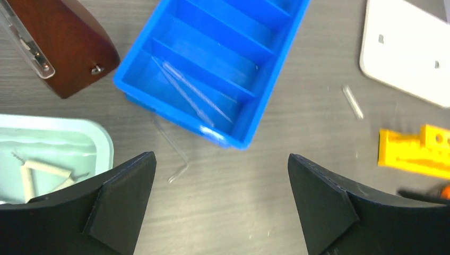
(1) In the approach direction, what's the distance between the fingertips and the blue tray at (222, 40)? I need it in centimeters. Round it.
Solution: 30
